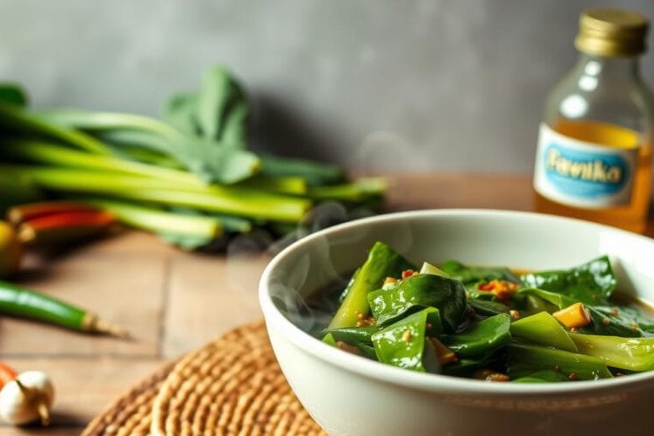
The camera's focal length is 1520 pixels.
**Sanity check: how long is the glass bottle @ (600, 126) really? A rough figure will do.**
6 inches.

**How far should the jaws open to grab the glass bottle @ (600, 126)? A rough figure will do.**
3 inches.

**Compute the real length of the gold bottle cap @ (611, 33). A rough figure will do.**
2 inches.

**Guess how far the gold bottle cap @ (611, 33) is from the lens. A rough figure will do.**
38 inches.

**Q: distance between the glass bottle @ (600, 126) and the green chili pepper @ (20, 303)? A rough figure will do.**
16 inches.

